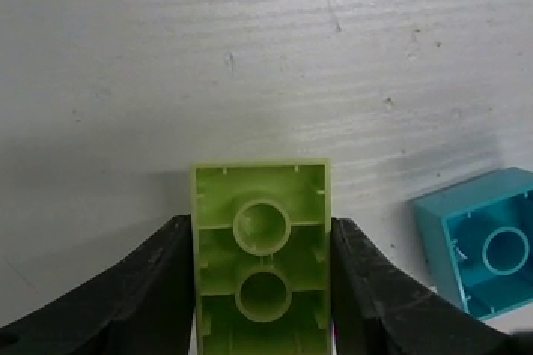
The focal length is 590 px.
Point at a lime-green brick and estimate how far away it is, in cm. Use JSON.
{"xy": [261, 214], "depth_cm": 14.0}
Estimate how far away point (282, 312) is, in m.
0.138
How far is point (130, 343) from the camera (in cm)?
8.3
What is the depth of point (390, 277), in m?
0.100
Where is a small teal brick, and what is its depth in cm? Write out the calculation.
Position in the image: (493, 236)
Edge pixels: (475, 179), (518, 308)
Size in the image = √((518 - 475)² + (308 - 179)²) = 136 px
Real size ≈ 3.6 cm
Depth = focal length × real size / size in the image = 590 × 3.6 / 136 = 15.6 cm
